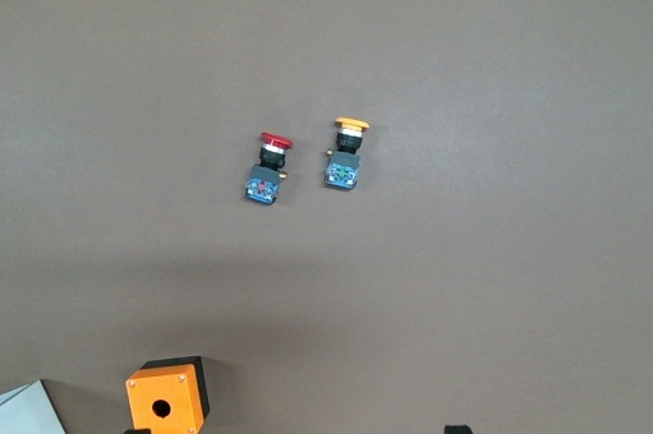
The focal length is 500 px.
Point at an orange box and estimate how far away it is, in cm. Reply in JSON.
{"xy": [168, 395], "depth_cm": 56.7}
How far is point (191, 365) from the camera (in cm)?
59.3
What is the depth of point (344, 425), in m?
0.64
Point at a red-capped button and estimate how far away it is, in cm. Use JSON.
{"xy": [270, 138], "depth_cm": 55.8}
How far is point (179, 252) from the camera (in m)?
0.60
